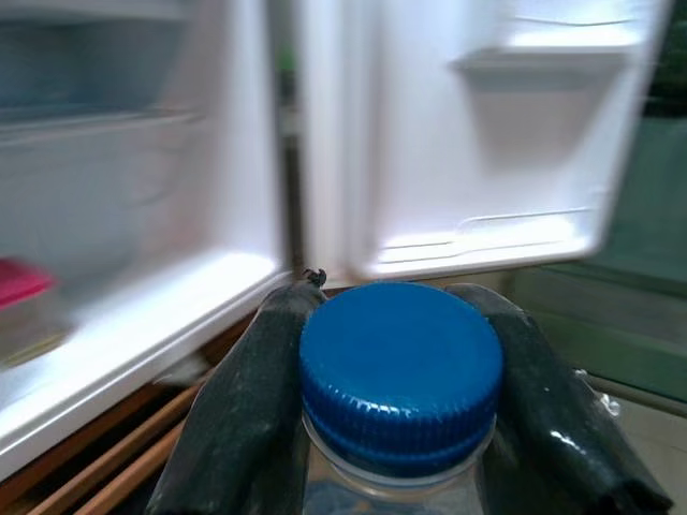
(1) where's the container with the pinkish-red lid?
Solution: It's inside the fridge, on the left.
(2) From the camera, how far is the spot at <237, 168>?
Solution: 0.525 m
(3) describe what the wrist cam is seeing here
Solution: A gripper with dark wrapped fingers holds a clear bottle by its top in front of a white fridge with its door open.
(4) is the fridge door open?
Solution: Yes, it's open.
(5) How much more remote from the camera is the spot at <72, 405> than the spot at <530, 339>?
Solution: 0.293 m
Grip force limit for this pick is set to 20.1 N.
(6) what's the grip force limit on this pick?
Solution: The grip force limit is 20.1 N.
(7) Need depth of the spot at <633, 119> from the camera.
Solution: 0.474 m
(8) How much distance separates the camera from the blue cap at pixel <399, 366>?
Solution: 0.062 m
